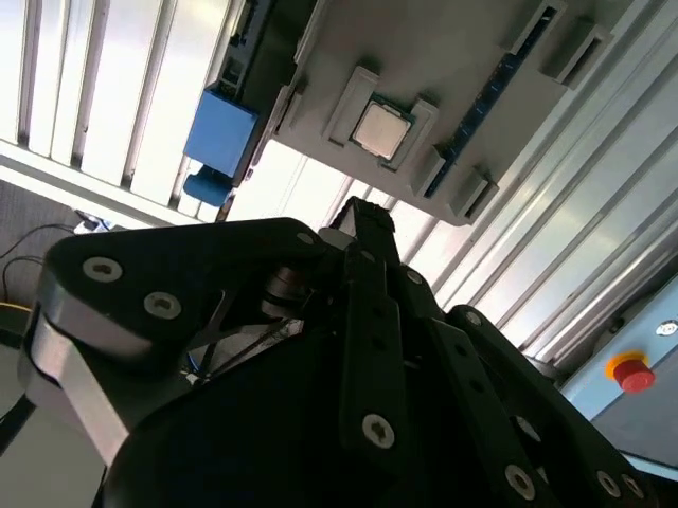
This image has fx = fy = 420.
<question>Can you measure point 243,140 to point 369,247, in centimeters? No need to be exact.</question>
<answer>6 centimeters.</answer>
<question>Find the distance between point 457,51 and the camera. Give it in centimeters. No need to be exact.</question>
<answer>27 centimeters.</answer>
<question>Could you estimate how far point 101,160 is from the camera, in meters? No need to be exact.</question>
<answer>0.33 meters.</answer>
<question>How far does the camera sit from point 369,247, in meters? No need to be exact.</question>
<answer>0.13 meters.</answer>
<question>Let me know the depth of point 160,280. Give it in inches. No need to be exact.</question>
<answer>3 inches.</answer>
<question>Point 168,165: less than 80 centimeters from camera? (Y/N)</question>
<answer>Y.</answer>
